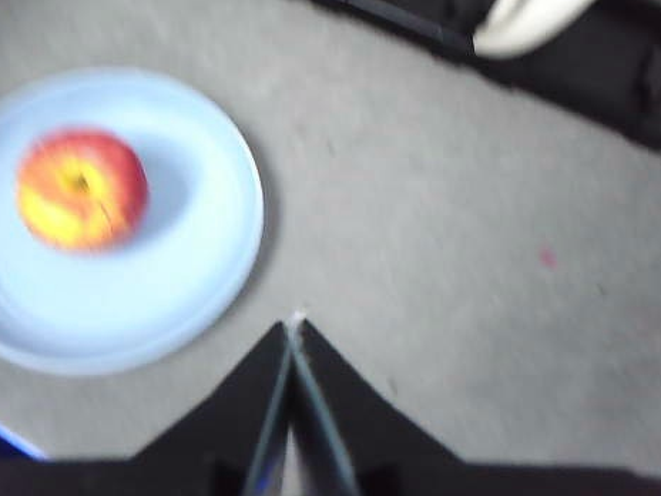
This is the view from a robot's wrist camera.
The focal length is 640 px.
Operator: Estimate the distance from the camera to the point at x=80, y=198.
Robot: Depth: 33.0 cm.
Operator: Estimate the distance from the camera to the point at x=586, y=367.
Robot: Depth: 40.6 cm.
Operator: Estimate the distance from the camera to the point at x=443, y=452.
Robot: Depth: 8.5 cm.
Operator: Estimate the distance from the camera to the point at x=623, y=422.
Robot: Depth: 39.6 cm.
